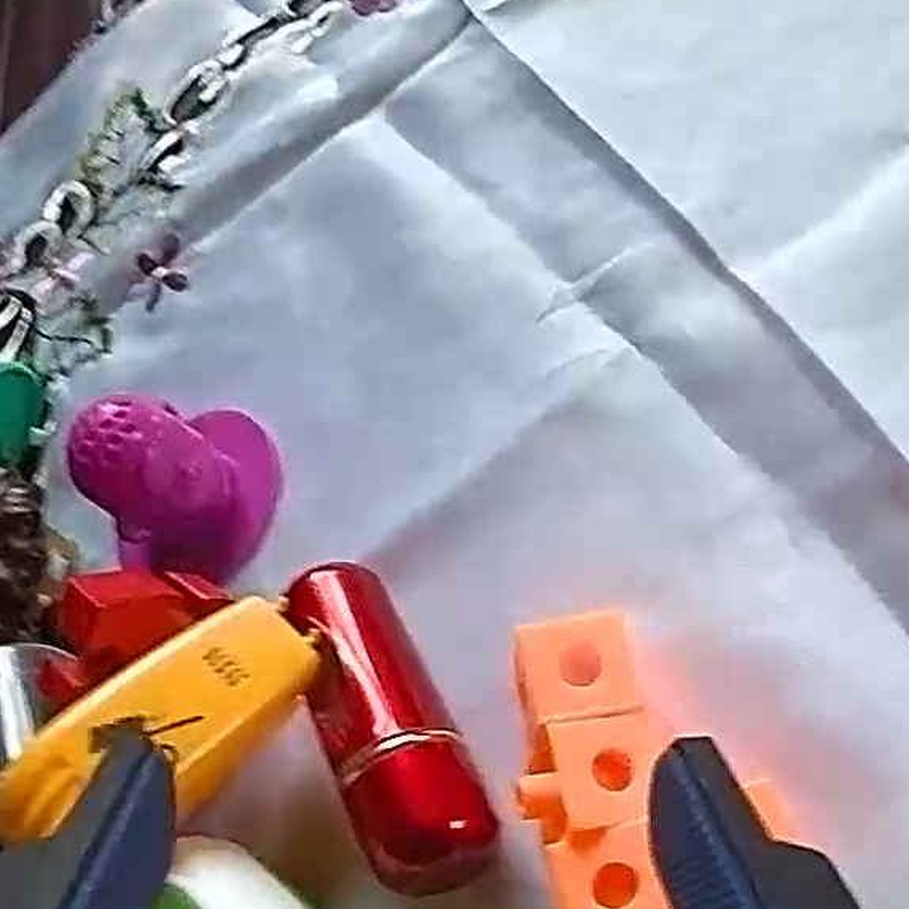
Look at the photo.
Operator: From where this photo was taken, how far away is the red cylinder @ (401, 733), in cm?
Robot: 17.6 cm
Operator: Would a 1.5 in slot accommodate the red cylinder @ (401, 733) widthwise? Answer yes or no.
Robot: Yes
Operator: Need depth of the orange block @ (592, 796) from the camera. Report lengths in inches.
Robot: 6.2 in
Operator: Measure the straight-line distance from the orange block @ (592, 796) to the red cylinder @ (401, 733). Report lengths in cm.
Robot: 3.8 cm
